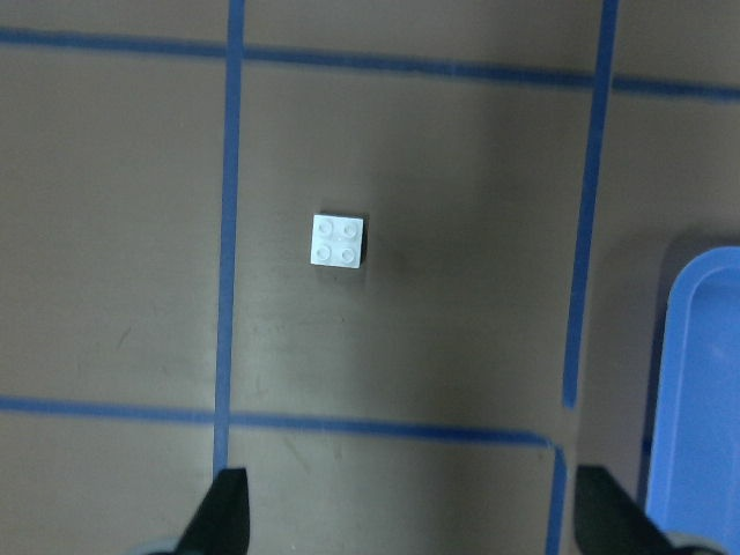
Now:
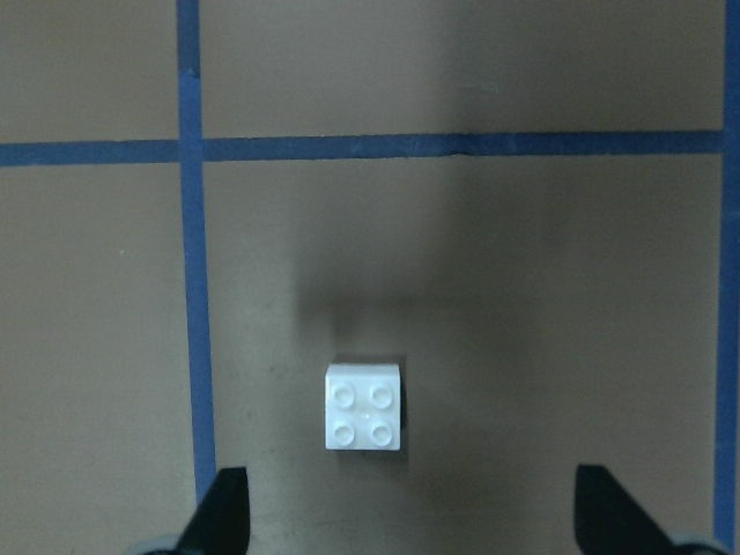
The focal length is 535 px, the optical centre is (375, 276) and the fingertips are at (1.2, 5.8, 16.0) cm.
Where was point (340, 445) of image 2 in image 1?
[319, 261]
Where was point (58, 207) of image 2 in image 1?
[140, 82]
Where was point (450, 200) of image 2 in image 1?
[407, 103]
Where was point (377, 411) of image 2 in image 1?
[346, 240]
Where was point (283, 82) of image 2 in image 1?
[302, 10]
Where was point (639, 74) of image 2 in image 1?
[543, 29]
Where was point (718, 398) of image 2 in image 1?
[576, 262]
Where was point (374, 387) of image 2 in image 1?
[345, 224]
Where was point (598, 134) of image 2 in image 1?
[511, 66]
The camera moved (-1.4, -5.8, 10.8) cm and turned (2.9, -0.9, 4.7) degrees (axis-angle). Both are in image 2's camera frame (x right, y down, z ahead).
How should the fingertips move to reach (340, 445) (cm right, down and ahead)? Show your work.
Same point in image 1: (319, 261)
Lens distortion: small
Without the rotation = (319, 261) rotated by (-2.9, 0.9, -4.7) degrees = (328, 292)
Shift in y = 292 − 445 = -153 px
Pixels from centre = 292 − 276 = 16 px
Depth = (focal length × move down − pixels from centre × move ahead) / shift = (535 × (-5.8) − 16 × 10.8) / (-153) = (-3103 − 172.8) / (-153) = -3275.8 / (-153) = 21.4 cm
Right of the camera = (x − centre x) × depth / focal length = (340 − 375) × 21.4 / 535 = -1.4 cm
Down from the camera = (y − centre y) × depth / focal length = (445 − 276) × 21.4 / 535 = 6.8 cm
From the fingertips = (right, down, depth) − fingertips = (-1.4, 6.8, 21.4) − (1.2, 5.8, 16.0) = (-2.6, 1.0, 5.4) cm
Between the fingers? no
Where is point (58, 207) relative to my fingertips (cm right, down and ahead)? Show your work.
Same point in image 1: (140, 82)
Lens distortion: small
Without the rotation = (140, 82) rotated by (-2.9, 0.9, -4.7) degrees = (140, 132)
Shift in x = 140 − 58 = 82 px
Pixels from centre = 140 − 375 = -235 px
Depth = (focal length × move right − pixels from centre × move ahead) / shift = (535 × (-1.4) − (-235) × 10.8) / 82 = (-749 − (-2538)) / 82 = 1789 / 82 = 21.8 cm
Right of the camera = (x − centre x) × depth / focal length = (58 − 375) × 21.8 / 535 = -12.9 cm
Down from the camera = (y − centre y) × depth / focal length = (207 − 276) × 21.8 / 535 = -2.8 cm
From the fingertips = (right, down, depth) − fingertips = (-12.9, -2.8, 21.8) − (1.2, 5.8, 16.0) = (-14.1, -8.6, 5.8) cm
Between the fingers? no
